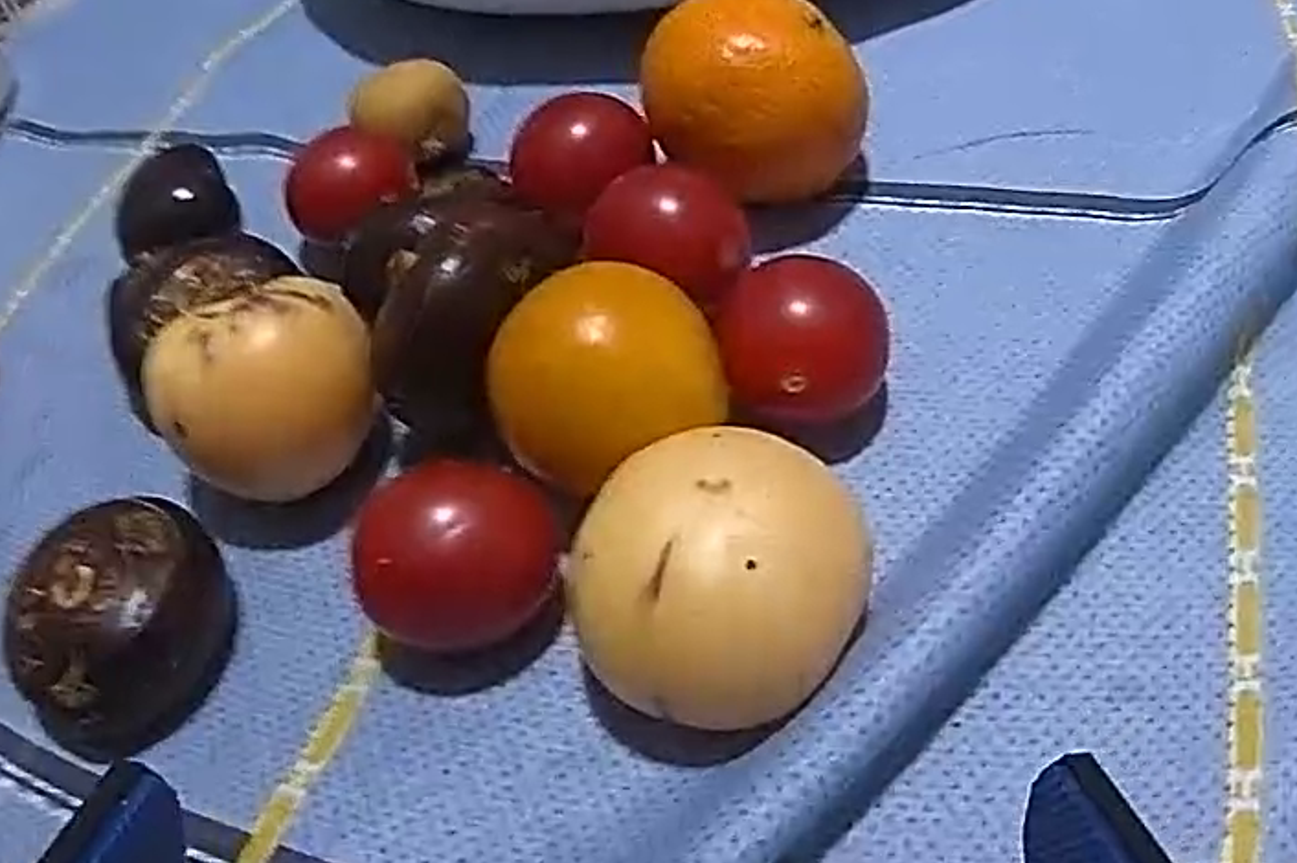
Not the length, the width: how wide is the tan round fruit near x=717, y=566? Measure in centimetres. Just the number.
3.9
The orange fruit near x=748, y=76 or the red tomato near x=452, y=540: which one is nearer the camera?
red tomato
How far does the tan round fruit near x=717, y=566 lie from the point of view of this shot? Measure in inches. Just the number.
5.6
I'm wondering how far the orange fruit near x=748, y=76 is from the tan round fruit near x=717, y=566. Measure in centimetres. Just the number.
10.8
